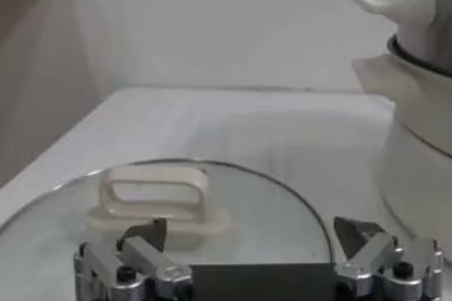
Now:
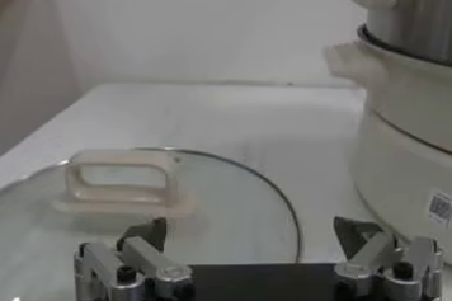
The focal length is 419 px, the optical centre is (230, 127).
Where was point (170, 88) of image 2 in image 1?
[188, 94]
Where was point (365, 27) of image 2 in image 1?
[395, 40]
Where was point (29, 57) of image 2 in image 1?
[47, 63]
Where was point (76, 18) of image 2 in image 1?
[94, 24]
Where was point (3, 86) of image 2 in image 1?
[21, 92]
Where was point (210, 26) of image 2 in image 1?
[228, 31]
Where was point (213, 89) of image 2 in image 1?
[232, 95]
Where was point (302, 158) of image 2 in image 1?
[327, 168]
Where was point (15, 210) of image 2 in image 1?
[46, 224]
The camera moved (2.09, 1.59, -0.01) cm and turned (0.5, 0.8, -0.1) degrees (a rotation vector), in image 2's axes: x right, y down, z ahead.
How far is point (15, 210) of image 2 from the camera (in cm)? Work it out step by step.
Same point in image 1: (46, 224)
Lens distortion: small
Without the rotation = (46, 224) rotated by (-0.5, -0.8, 0.1) degrees = (38, 228)
Parallax in x = 38 - 15 = 23 px
Pixels from centre = 38 - 230 = -192 px
Depth = (focal length · move right - pixels from centre · move ahead) / parallax = (419 · 2.09 - (-192) · (-0.01)) / 23 = (875.71 - 1.92) / 23 = 873.79 / 23 = 38.0 cm
